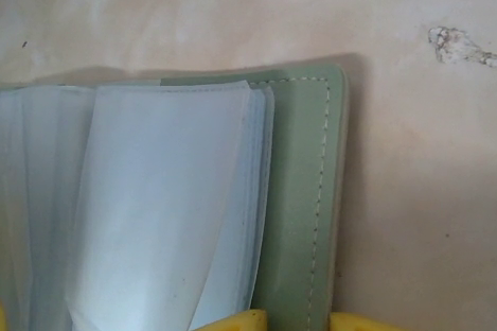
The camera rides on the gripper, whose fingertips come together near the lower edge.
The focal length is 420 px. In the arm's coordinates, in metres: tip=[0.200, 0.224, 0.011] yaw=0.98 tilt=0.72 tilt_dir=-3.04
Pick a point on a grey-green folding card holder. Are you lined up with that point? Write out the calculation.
Grey-green folding card holder: pixel (293, 290)
Spot straight below the gripper: (299, 329)
Gap right in the picture ≈ 0.001 m
Gap up in the picture ≈ 0.010 m
Picture right, in the arm's axes = (cos(yaw), sin(yaw)) = (cos(0.98), sin(0.98)) = (0.557, 0.830)
Picture up, in the arm's axes = (-sin(yaw), cos(yaw)) = (-0.830, 0.557)
Move = gap right × picture right + gap up × picture up = 0.001 × (0.557, 0.830) + 0.010 × (-0.830, 0.557) = (-0.008, 0.006) m
Goal = tip + move = (0.200, 0.224) + (-0.008, 0.006) = (0.192, 0.230) m
Distance to move = √((-0.008)² + 0.006²) = 0.010 m
Lined up (within 0.02 m)? 0.010 < 0.02, so yes
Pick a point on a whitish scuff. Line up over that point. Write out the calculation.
Whitish scuff: pixel (453, 45)
Spot straight below the gripper: (299, 329)
Gap right in the picture ≈ 0.034 m
Gap up in the picture ≈ 0.060 m
Picture right, in the arm's axes = (cos(yaw), sin(yaw)) = (cos(0.98), sin(0.98)) = (0.557, 0.830)
Picture up, in the arm's axes = (-sin(yaw), cos(yaw)) = (-0.830, 0.557)
Move = gap right × picture right + gap up × picture up = 0.034 × (0.557, 0.830) + 0.060 × (-0.830, 0.557) = (-0.031, 0.062) m
Goal = tip + move = (0.200, 0.224) + (-0.031, 0.062) = (0.169, 0.286) m
Distance to move = √((-0.031)² + 0.062²) = 0.069 m
Lined up before moving (within 0.02 m)? 0.069 ≥ 0.02, so no
